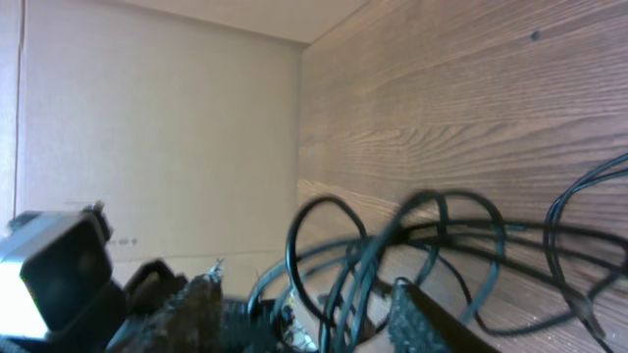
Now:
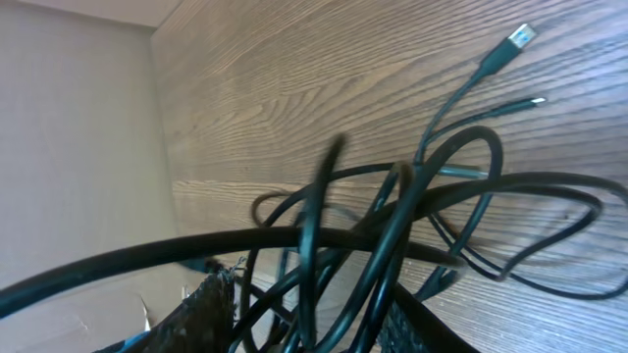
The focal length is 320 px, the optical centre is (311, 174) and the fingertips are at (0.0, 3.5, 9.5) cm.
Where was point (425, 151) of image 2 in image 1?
[562, 211]
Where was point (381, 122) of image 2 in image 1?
[528, 171]
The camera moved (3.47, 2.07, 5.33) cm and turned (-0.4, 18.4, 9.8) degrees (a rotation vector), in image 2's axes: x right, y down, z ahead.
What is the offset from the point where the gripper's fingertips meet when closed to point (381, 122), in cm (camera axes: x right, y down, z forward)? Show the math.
Same point in image 1: (528, 171)
Lens distortion: small
With the camera's turn undone = (528, 171) rotated by (0.4, -18.4, -9.8) degrees = (398, 146)
Shift in y = 146 − 122 = 24 px
Pixels from centre = 146 − 174 = -28 px
Depth = (focal length × move down − pixels from centre × move ahead) ÷ shift = (320 × 2.07 − (-28) × 5.33) ÷ 24 = (662.4 − (-149.24)) ÷ 24 = 811.64 ÷ 24 = 33.8 cm
Right of the camera = (x − centre x) × depth ÷ focal length = (381 − 311) × 33.8 ÷ 320 = 7.4 cm
Down from the camera = (y − centre y) × depth ÷ focal length = (122 − 174) × 33.8 ÷ 320 = -5.5 cm
Offset = (right, down, depth) − fingertips = (7.4, -5.5, 33.8) − (0.0, 3.5, 9.5) = (7.4, -9.0, 24.3) cm
Between the fingers? no
